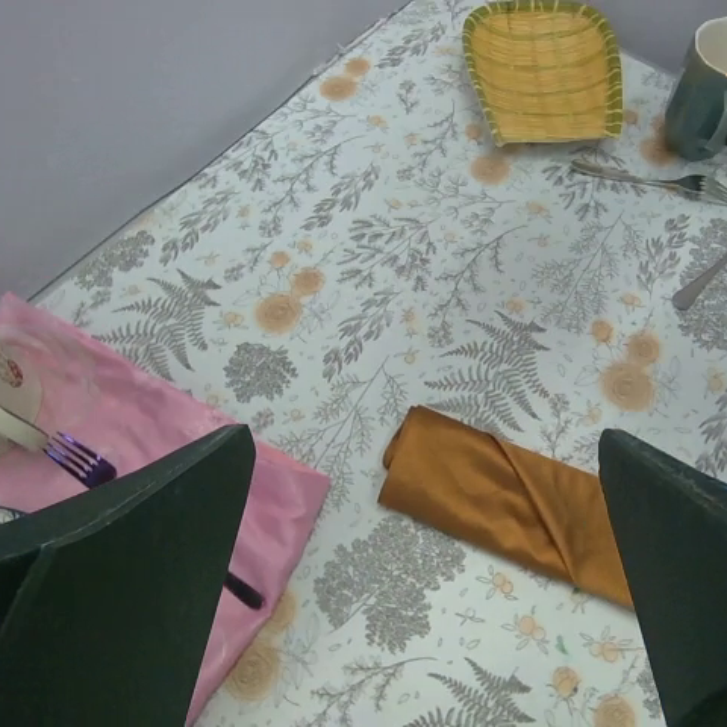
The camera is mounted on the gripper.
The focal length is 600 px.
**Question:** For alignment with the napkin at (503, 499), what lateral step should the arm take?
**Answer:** Right: 5.7 centimeters

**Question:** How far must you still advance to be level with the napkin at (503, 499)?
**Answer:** 13.0 centimeters

